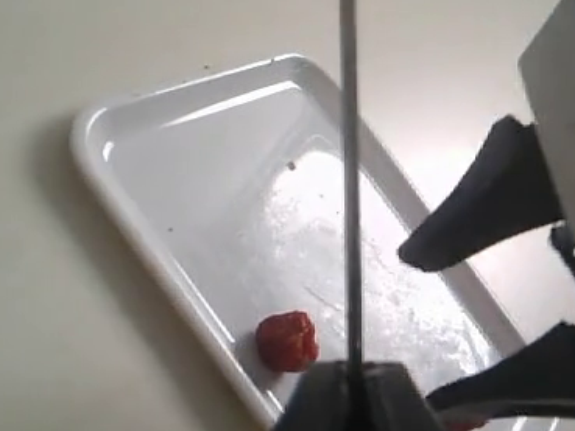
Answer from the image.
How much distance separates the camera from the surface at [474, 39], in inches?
24.9

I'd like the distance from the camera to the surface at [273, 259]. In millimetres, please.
350

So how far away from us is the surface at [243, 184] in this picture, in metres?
0.363

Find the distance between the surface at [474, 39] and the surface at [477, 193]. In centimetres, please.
40.8

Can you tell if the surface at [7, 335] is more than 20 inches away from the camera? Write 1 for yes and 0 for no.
0

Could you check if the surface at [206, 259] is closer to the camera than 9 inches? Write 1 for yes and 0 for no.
0

